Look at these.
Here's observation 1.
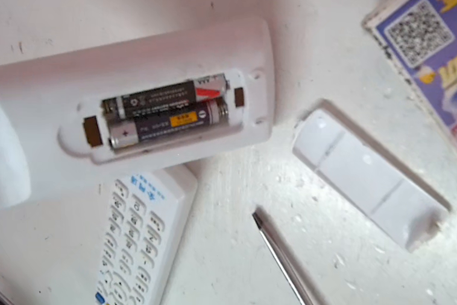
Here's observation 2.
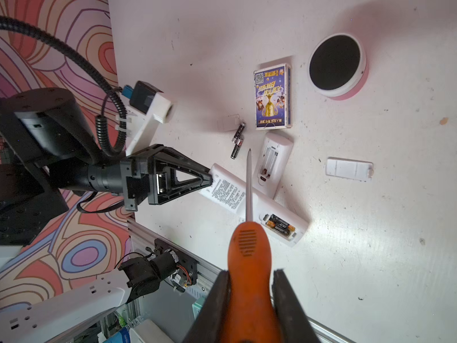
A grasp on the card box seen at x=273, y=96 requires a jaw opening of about sixty millimetres.
